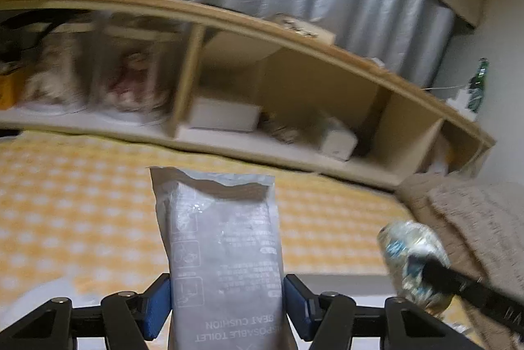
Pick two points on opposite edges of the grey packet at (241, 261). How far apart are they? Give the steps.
Real span ≈ 5.1 cm
Endpoints: (169, 269), (282, 258)
Apparent span = √((282 - 169)² + (269 - 258)²) = 114 px
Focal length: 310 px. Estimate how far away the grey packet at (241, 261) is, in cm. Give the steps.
Depth = focal length · real span / apparent span = 310 · 5.1 / 114 = 13.9 cm
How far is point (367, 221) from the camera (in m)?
0.65
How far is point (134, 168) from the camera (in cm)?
54.8
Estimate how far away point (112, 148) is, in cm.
57.5
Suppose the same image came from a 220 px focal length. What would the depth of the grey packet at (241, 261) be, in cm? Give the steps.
Depth = focal length · real span / apparent span = 220 · 5.1 / 114 = 9.8 cm
